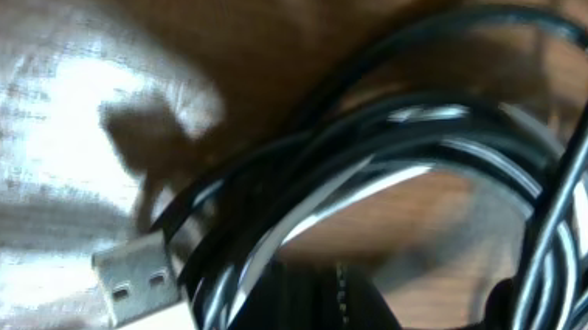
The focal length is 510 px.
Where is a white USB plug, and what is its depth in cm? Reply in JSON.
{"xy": [140, 281], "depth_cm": 8.6}
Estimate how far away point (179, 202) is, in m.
0.102
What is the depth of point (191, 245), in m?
0.112
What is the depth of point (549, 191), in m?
0.104
